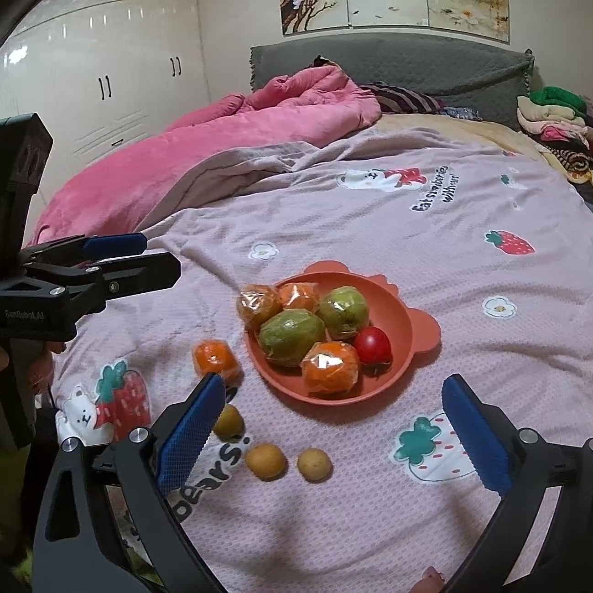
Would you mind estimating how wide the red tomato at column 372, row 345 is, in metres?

Probably around 0.027 m.

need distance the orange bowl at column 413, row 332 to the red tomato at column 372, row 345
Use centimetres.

Around 3.5 cm, point to point.

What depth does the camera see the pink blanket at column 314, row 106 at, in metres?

0.707 m or so.

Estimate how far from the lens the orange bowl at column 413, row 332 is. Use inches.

Roughly 8.5 in from the viewpoint.

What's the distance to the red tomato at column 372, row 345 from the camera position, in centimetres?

Approximately 21.0 cm.

